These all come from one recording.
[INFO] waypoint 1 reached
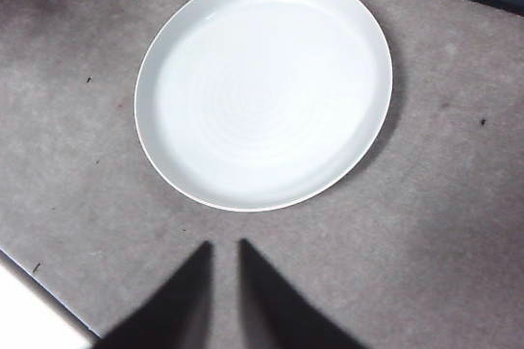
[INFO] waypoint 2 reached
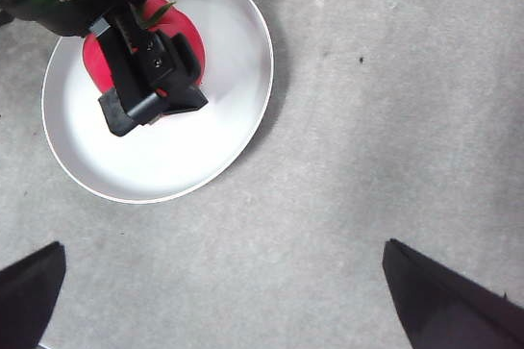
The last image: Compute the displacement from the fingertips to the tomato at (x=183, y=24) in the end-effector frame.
Left 2.6 cm, then up 4.8 cm, then forward 17.3 cm.

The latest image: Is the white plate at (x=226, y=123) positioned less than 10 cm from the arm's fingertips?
No.

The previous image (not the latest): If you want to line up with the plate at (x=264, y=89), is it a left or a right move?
Right.

